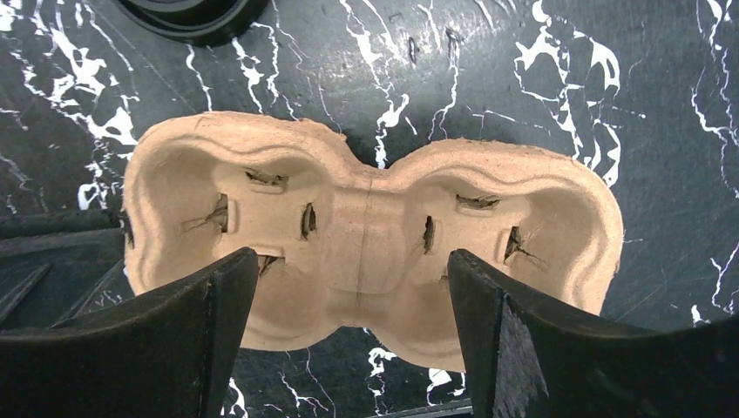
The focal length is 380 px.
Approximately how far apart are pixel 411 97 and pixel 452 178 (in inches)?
2.82

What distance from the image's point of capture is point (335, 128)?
21.7 cm

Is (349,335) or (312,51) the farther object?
(349,335)

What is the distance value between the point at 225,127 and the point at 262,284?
85mm

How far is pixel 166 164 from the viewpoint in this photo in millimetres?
161

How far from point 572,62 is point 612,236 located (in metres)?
0.098

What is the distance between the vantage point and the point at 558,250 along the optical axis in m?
0.176

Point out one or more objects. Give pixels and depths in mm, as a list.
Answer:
- pulp carrier (375,218): 161 mm

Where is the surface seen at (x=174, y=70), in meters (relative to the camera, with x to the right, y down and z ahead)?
(-0.111, -0.081, 0.213)

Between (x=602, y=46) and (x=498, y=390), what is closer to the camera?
(x=498, y=390)

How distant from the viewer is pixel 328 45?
20.5cm

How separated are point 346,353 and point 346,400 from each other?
0.040 metres

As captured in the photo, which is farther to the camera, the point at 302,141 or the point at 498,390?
the point at 302,141

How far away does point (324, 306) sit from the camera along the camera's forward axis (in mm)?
174

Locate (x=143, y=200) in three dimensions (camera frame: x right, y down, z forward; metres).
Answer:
(-0.097, -0.005, 0.160)

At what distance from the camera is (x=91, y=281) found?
162 millimetres

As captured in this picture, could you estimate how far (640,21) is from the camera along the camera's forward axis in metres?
0.192

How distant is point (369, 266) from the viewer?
0.165m
